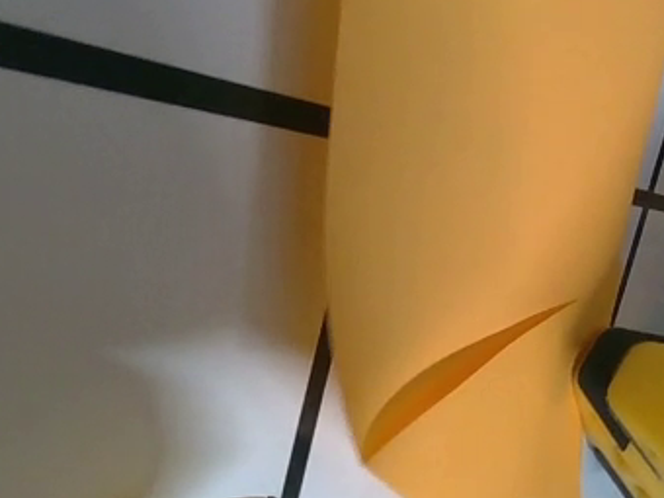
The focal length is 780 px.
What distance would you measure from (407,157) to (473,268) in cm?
2.7

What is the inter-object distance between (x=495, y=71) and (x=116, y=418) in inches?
2.84

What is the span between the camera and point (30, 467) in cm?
8.4

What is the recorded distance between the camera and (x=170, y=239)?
0.291 ft

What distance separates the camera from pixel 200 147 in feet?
0.288

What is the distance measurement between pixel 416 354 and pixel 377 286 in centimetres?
1.8

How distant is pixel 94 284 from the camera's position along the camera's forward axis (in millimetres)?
83

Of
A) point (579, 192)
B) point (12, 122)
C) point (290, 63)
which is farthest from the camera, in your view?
point (579, 192)

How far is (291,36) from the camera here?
92 millimetres

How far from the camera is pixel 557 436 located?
174 millimetres

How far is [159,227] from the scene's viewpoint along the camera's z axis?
8.7cm

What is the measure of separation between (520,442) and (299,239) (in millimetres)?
85

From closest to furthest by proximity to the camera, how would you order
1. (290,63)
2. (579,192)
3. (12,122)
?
(12,122) < (290,63) < (579,192)

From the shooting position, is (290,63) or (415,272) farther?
(415,272)

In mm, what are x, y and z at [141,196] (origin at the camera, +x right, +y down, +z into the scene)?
(-20, -6, 84)

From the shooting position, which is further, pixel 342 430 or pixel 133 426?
pixel 342 430

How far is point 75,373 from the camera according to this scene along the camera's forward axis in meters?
0.085

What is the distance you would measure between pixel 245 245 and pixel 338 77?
0.024m

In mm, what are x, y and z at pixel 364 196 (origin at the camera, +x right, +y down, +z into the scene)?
(4, -7, 105)

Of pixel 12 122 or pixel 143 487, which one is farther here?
pixel 143 487

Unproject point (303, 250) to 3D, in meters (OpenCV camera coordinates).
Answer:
(-0.004, 0.000, 0.104)

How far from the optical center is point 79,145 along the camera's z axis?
78 millimetres
